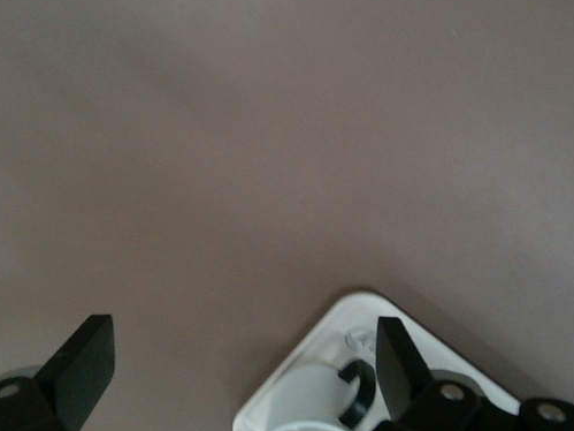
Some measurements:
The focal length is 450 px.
Find the tray and give the pixel. If it isn't there, say "NOT_FOUND".

(361, 316)

